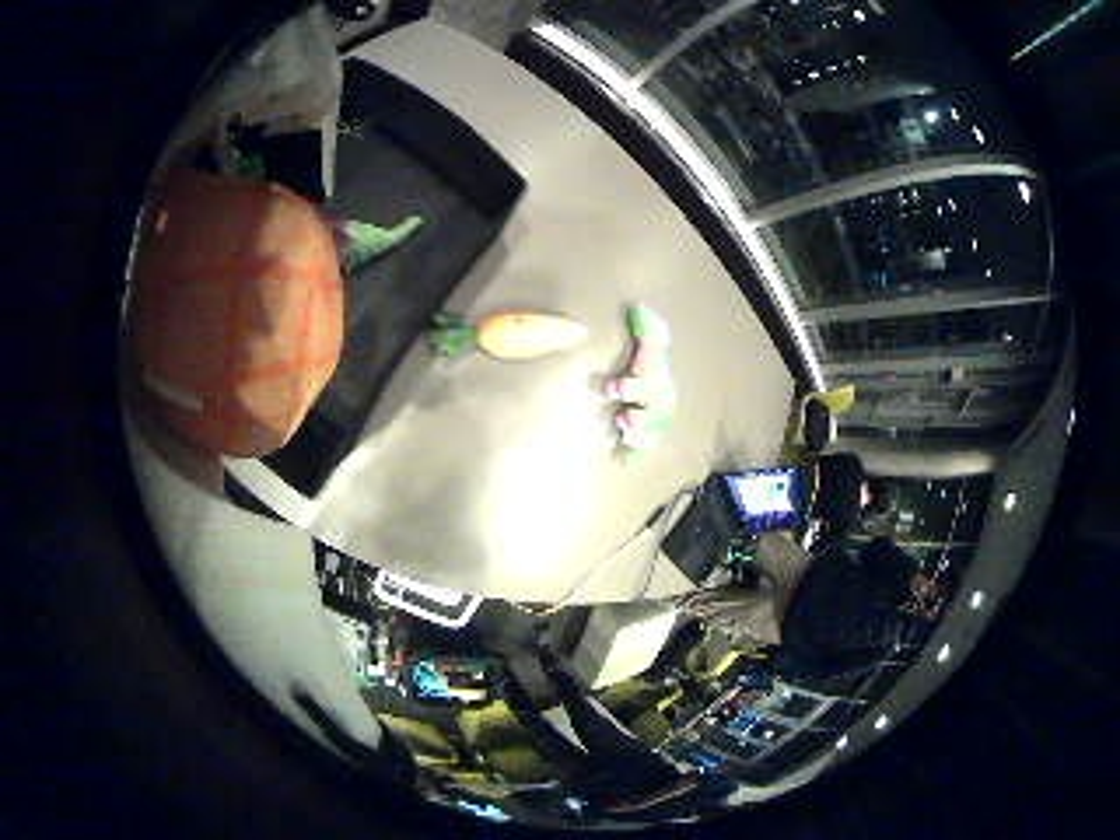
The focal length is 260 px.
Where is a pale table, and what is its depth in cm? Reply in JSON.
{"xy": [579, 474], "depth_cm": 44.2}
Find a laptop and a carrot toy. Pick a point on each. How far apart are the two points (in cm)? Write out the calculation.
Laptop: at (754, 498), depth ~ 61.9 cm
Carrot toy: at (526, 337), depth ~ 34.6 cm
Offset across the image ~ 71.3 cm
Depth offset = 61.9 - 34.6 = 27.3 cm
Distance = sqrt(offset across the image**2 + depth offset**2) = sqrt(71.3**2 + 27.3**2) = 76.3 cm
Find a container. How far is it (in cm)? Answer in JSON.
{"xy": [404, 194], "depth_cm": 29.4}
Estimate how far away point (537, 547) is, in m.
0.387
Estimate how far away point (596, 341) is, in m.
0.474
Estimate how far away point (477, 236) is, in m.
0.359
